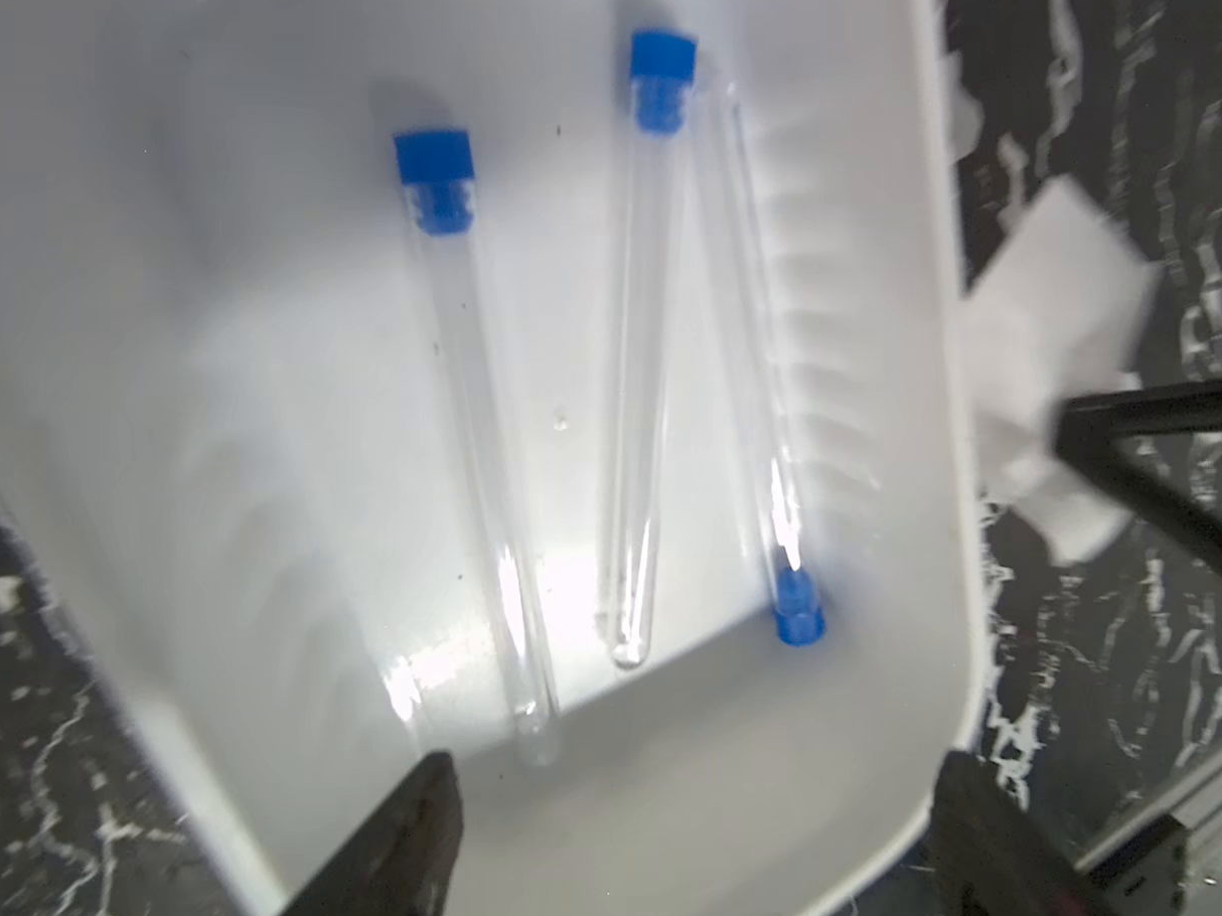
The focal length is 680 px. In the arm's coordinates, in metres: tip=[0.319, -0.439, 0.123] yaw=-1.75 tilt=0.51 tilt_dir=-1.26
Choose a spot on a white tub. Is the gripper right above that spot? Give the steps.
White tub: pixel (70, 183)
Where the gripper would land: (538, 523)
Error right in the picture: about -0.085 m
Error up in the picture: about 0.081 m
Picture right, in the arm's axes = (cos(yaw), sin(yaw)) = (cos(-1.75), sin(-1.75)) = (-0.178, -0.984)
Picture up, in the arm's axes = (-sin(yaw), cos(yaw)) = (0.984, -0.178)
Move = error right * picture right + error up * picture up = -0.085 * (-0.178, -0.984) + 0.081 * (0.984, -0.178) = (0.095, 0.069) m
Target = tip + move = (0.319, -0.439) + (0.095, 0.069) = (0.414, -0.370) m
Length of the move = sqrt(0.095^2 + 0.069^2) = 0.117 m
Lined up (within 0.02 m)? 0.117 >= 0.02, so no
